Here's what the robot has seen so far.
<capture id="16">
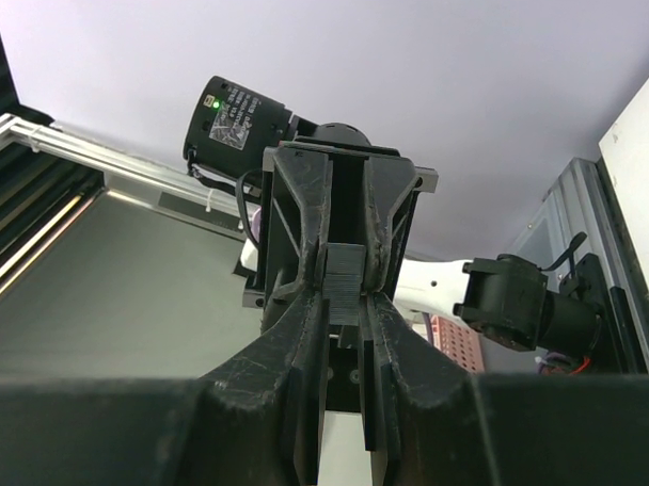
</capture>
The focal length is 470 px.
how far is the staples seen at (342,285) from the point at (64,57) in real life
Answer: Close to 32.1 inches.
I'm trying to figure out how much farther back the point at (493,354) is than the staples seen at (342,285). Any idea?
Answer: Estimated 21.9 inches.
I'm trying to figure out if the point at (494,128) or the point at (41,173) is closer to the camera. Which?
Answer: That's the point at (494,128).
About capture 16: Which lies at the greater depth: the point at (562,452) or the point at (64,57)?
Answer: The point at (64,57), by depth.
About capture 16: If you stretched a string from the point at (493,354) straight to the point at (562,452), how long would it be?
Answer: approx 28.6 inches
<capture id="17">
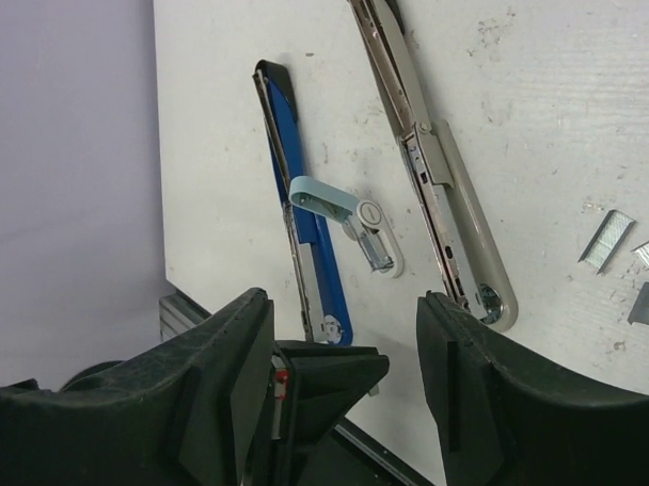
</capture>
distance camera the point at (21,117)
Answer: I'd estimate 25.9 inches.
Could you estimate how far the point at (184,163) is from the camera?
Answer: Close to 27.3 inches.
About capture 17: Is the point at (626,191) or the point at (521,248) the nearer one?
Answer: The point at (626,191) is closest.
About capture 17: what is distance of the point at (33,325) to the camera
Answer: Looks like 28.7 inches.
